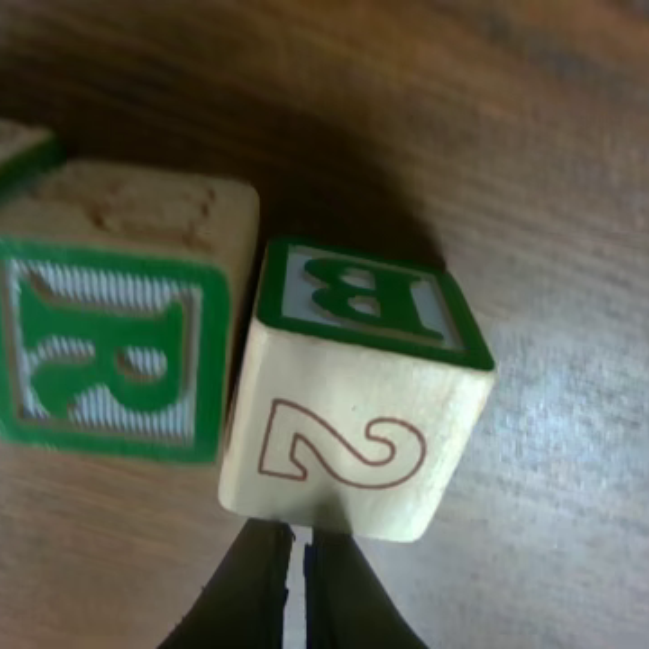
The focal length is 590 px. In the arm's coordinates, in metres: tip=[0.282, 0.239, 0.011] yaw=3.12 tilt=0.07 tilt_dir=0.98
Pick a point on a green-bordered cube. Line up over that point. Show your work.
Green-bordered cube: at (107, 260)
Going straight down, the gripper lands at: (296, 449)
Gap right in the image ≈ -0.019 m
Gap up in the image ≈ 0.052 m
Image right, in the arm's axes = (cos(yaw), sin(yaw)) = (cos(3.12), sin(3.12)) = (-1.000, 0.022)
Image up, in the arm's axes = (-sin(yaw), cos(yaw)) = (-0.022, -1.000)
Move = gap right × image right + gap up × image up = -0.019 × (-1.000, 0.022) + 0.052 × (-0.022, -1.000) = (0.018, -0.052) m
Goal = tip + move = (0.282, 0.239) + (0.018, -0.052) = (0.300, 0.187) m
Distance to move = √(0.018² + (-0.052)²) = 0.055 m
Lined up to begin with (within 0.02 m)? 0.055 ≥ 0.02, so no
